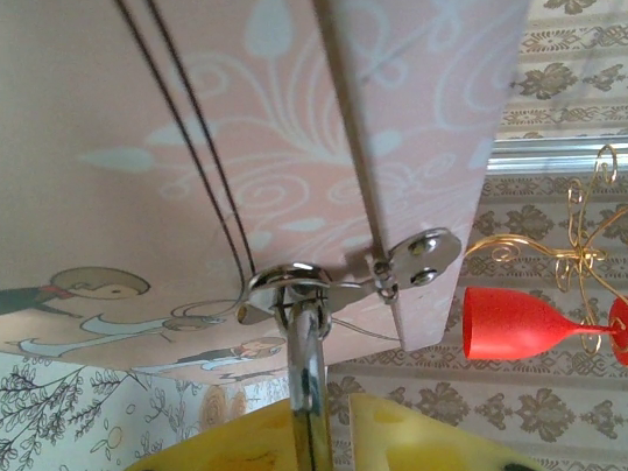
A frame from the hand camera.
Question: camera to the point at [530, 32] distance pls
In cm, please.
Answer: 54.6

Question: camera to the point at [501, 442] distance pls
In cm, please.
Answer: 58.3

Question: camera to the point at [569, 119] distance pls
In cm, please.
Answer: 67.9

Question: camera to the point at [621, 106] distance pls
In cm, please.
Answer: 64.0

Question: camera to the point at [500, 265] distance pls
In cm, please.
Answer: 69.0

Question: camera to the point at [416, 398] distance pls
In cm, please.
Answer: 63.2

